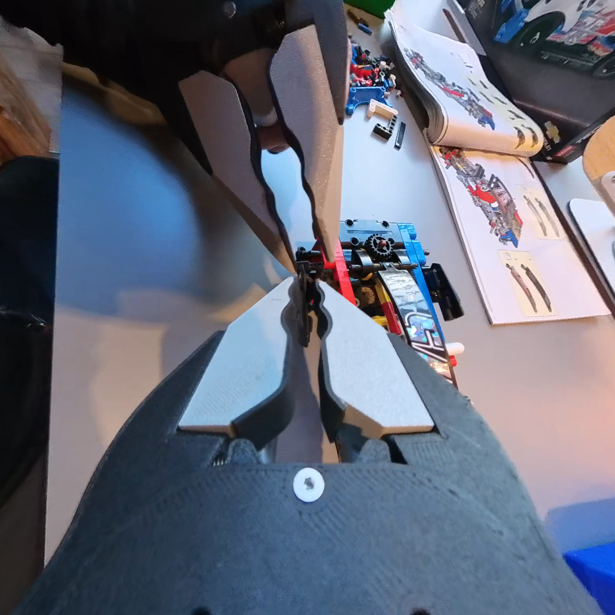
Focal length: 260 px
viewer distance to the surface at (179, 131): 123 millimetres.
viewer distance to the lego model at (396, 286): 168 millimetres.
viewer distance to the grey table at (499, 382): 247 millimetres.
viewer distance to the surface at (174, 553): 41 millimetres.
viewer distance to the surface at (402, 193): 296 millimetres.
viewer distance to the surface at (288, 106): 118 millimetres.
